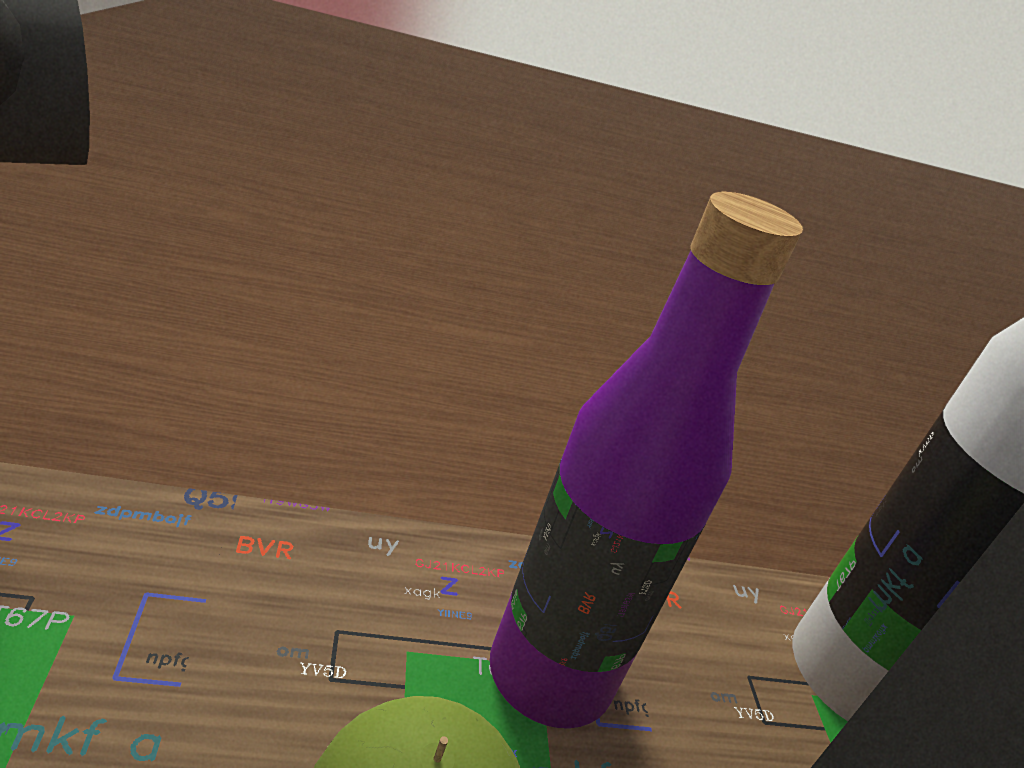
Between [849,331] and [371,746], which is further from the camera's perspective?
[849,331]

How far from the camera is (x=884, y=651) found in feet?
1.25

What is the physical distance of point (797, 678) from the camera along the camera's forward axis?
1.377ft

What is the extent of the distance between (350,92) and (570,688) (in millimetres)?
3219

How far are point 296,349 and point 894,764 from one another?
5.473 ft

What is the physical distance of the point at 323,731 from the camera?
0.33m

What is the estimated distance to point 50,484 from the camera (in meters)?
0.40

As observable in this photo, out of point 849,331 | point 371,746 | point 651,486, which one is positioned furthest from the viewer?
point 849,331

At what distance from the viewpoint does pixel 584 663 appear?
1.108ft

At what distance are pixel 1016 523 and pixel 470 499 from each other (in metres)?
1.37

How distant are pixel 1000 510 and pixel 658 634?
167mm

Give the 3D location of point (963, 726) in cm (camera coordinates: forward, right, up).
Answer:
(19.3, 10.4, -7.9)

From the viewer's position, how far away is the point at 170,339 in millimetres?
1695

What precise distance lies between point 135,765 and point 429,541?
0.554ft

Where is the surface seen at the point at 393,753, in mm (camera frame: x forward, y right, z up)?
(261, -37, -115)

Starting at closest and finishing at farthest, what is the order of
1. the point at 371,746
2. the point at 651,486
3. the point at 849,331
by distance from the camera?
the point at 371,746 < the point at 651,486 < the point at 849,331

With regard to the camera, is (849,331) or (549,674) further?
(849,331)

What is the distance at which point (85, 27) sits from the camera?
10.113ft

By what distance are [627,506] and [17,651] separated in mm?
246

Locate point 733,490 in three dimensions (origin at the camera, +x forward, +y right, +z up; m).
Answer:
(1.759, 0.465, -0.223)

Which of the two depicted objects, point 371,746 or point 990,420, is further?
point 990,420

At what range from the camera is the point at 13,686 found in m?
0.32

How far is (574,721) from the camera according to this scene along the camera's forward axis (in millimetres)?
361
